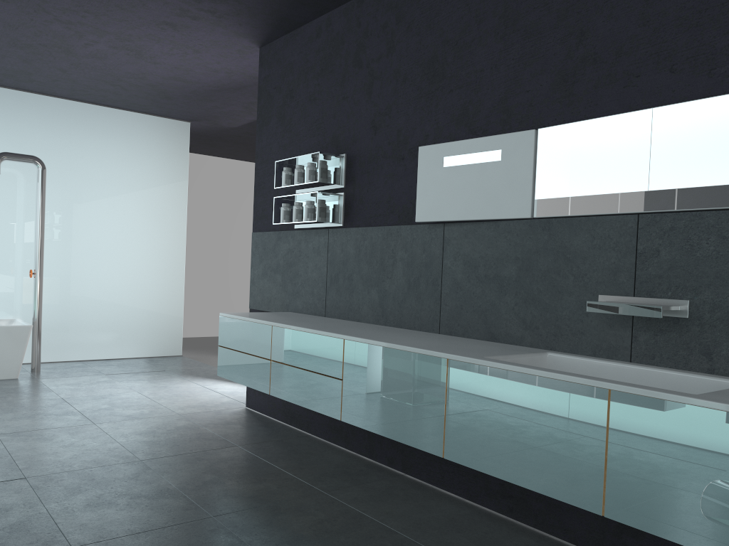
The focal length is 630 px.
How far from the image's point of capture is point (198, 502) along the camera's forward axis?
398 centimetres

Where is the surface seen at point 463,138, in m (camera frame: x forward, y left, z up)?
(4.29, -0.67, 1.01)

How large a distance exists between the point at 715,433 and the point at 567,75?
2238mm

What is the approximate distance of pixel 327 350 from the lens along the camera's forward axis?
4.22 metres

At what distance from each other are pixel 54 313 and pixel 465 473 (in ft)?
23.2

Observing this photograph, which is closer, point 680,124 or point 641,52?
point 680,124

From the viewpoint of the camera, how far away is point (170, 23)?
6011 mm

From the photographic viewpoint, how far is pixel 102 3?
561cm

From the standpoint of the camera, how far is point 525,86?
388cm

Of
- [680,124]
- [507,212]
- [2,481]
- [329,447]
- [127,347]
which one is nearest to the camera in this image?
[680,124]

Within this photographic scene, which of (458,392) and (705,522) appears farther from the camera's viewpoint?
(458,392)

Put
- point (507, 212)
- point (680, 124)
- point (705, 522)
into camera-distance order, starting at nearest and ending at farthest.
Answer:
point (705, 522)
point (680, 124)
point (507, 212)

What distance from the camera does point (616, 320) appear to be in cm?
336

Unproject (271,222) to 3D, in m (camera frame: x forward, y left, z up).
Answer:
(6.34, 0.93, 0.64)

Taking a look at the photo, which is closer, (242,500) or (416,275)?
(242,500)

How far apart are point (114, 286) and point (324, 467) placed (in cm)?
604

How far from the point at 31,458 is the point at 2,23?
4295mm

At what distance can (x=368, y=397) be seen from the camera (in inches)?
152

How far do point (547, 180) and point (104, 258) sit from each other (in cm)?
757

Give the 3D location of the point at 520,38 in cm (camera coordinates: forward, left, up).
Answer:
(392, -97, 155)

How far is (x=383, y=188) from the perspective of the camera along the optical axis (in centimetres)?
496

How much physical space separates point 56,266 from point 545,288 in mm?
7627

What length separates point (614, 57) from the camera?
3424 millimetres
